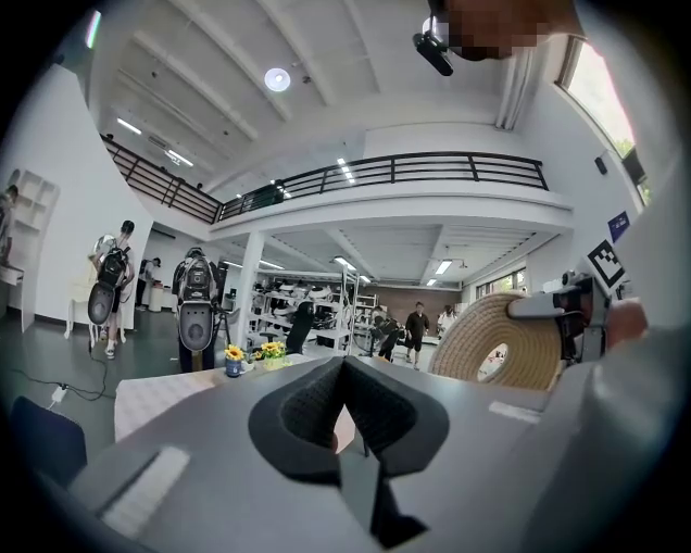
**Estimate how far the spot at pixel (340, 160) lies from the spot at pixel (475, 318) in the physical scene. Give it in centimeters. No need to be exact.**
586

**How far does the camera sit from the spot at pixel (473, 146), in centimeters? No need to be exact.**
198

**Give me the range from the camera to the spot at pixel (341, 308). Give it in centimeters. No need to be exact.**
216

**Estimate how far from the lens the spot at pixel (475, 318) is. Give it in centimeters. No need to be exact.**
20

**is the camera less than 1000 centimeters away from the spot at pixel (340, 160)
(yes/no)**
Yes.

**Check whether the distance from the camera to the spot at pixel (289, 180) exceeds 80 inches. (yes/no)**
Yes.

